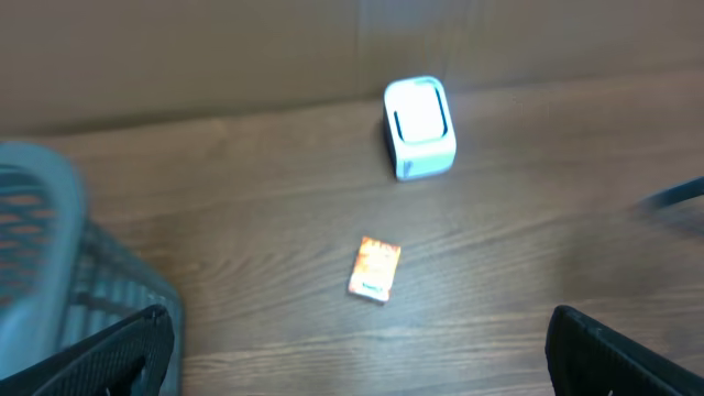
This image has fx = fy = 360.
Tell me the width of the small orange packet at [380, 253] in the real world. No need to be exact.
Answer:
About 5 centimetres, judging by the image.
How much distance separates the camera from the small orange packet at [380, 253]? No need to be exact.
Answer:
Looks like 47 centimetres.
